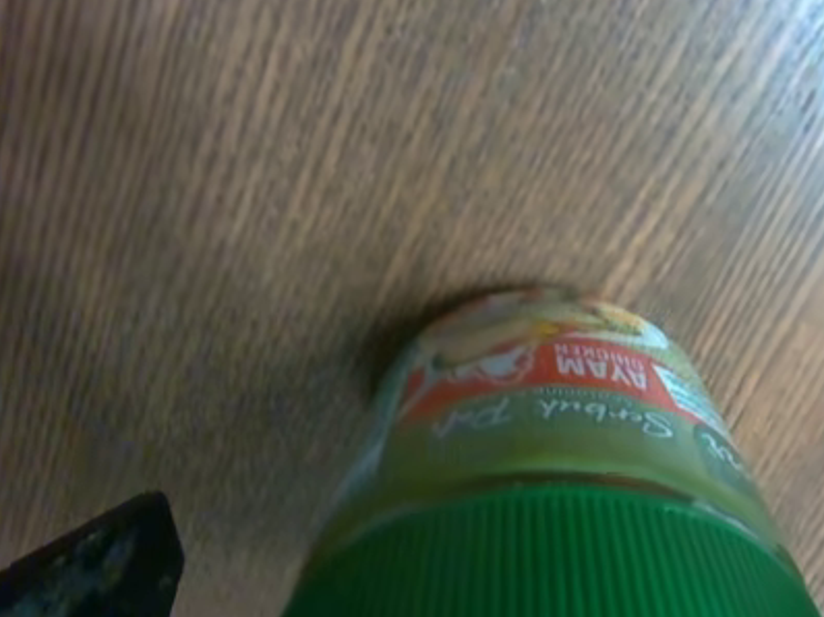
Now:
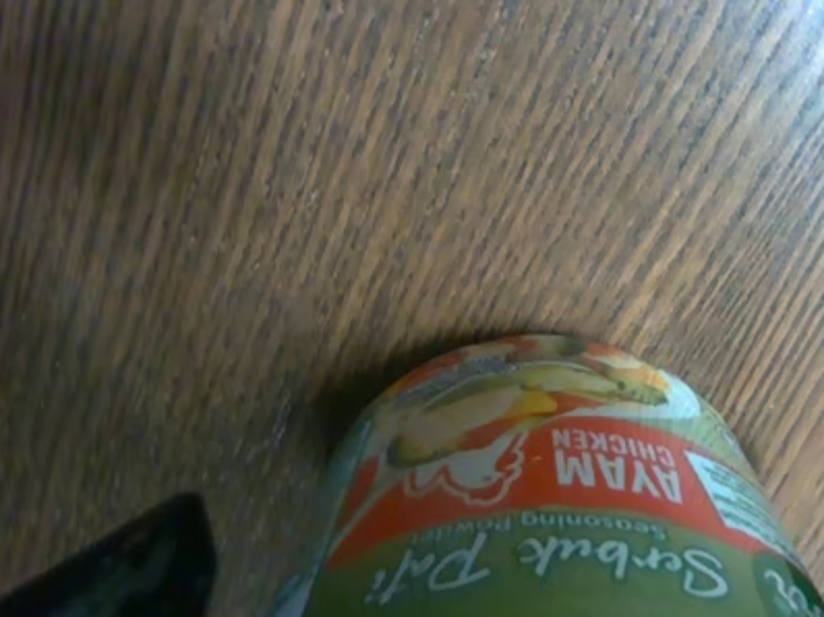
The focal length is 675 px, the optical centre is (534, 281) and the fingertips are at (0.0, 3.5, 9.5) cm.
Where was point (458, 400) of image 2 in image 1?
[484, 328]
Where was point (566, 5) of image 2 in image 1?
[569, 34]
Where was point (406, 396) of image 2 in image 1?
[443, 329]
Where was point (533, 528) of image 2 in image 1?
[541, 395]
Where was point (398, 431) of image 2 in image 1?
[439, 349]
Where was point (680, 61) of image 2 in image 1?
[655, 77]
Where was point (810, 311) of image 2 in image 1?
[759, 276]
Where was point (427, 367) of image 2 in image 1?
[458, 310]
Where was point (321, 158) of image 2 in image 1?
[378, 147]
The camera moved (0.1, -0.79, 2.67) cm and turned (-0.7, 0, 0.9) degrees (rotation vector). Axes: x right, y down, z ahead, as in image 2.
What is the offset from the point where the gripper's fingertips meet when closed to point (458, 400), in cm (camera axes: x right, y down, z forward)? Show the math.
Match in image 1: (484, 328)
Lens distortion: small
Corrected for the turn = (484, 328) rotated by (0.7, 0, -0.9) degrees = (485, 320)
Parallax in y = 320 - 400 = -80 px
Pixels from centre = 320 - 281 = 39 px
Depth = (focal length × move down - pixels from centre × move ahead) / parallax = (675 × (-0.79) - 39 × 2.67) / (-80) = (-533.25 - 104.13) / (-80) = -637.38 / (-80) = 8.0 cm
Right of the camera = (x - centre x) × depth / focal length = (458 - 534) × 8.0 / 675 = -0.9 cm
Down from the camera = (y - centre y) × depth / focal length = (400 - 281) × 8.0 / 675 = 1.4 cm
From the fingertips = (right, down, depth) - fingertips = (-0.9, 1.4, 8.0) - (0.0, 3.5, 9.5) = (-0.9, -2.1, -1.5) cm
Would closing now pinch that exact spot? no
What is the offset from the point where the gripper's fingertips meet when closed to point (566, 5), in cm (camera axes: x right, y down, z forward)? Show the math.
Match in image 1: (569, 34)
Lens distortion: small
Corrected for the turn = (569, 34) rotated by (0.7, 0, -0.9) degrees = (565, 24)
Parallax in y = 24 - 5 = 19 px
Pixels from centre = 24 - 281 = -257 px
Depth = (focal length × move down - pixels from centre × move ahead) / parallax = (675 × (-0.79) - (-257) × 2.67) / 19 = (-533.25 - (-686.19)) / 19 = 152.94 / 19 = 8.0 cm
Right of the camera = (x - centre x) × depth / focal length = (566 - 534) × 8.0 / 675 = 0.4 cm
Down from the camera = (y - centre y) × depth / focal length = (5 - 281) × 8.0 / 675 = -3.3 cm
From the fingertips = (right, down, depth) - fingertips = (0.4, -3.3, 8.0) - (0.0, 3.5, 9.5) = (0.4, -6.8, -1.5) cm
Would closing now pinch that exact spot? no
